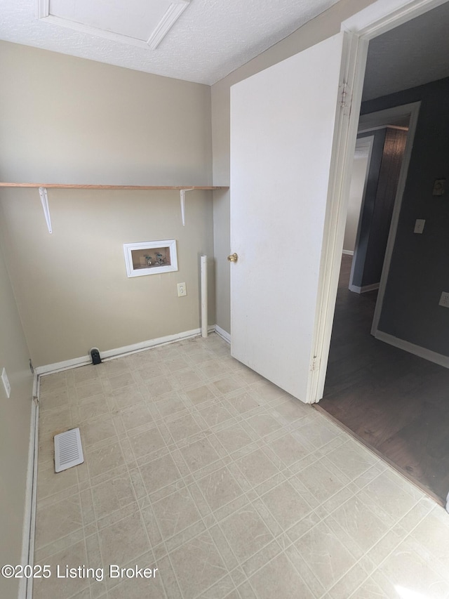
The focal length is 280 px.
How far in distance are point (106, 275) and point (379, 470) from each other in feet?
7.12

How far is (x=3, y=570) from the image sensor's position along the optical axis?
83 centimetres

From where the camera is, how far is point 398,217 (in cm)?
246

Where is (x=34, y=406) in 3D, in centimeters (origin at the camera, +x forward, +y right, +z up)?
(177, -122, -69)

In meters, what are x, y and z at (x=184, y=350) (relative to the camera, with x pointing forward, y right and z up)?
(2.52, -0.36, -0.46)

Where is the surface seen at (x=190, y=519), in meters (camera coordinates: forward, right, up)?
(1.18, -0.15, -0.94)

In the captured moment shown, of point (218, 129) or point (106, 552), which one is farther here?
point (218, 129)

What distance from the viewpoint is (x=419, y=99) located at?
7.24ft

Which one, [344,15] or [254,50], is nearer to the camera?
[344,15]

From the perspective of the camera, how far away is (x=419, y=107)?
221cm

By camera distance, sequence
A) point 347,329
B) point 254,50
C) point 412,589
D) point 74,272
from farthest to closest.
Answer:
1. point 347,329
2. point 74,272
3. point 254,50
4. point 412,589

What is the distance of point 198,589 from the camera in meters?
0.97

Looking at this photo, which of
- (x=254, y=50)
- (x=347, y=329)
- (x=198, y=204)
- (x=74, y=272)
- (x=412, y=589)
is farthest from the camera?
(x=347, y=329)

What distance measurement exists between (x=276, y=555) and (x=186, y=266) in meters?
2.04

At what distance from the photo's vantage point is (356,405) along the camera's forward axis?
1.83m

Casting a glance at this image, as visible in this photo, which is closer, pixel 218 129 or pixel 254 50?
pixel 254 50

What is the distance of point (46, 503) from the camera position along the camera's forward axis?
4.09 feet

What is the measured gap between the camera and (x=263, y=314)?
1960 millimetres

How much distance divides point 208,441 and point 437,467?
1.18m

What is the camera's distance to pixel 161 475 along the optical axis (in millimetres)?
1371

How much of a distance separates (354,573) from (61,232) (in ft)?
7.87

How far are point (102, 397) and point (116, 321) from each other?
65cm

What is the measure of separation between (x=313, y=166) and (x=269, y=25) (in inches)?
31.6
